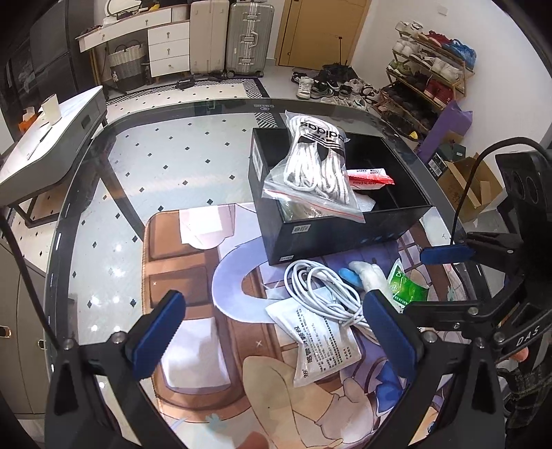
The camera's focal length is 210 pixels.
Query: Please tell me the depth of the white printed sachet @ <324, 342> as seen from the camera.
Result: 16.2 centimetres.
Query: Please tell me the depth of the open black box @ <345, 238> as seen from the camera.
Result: 19.2 centimetres.
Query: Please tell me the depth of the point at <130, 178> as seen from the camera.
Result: 71.1 centimetres.
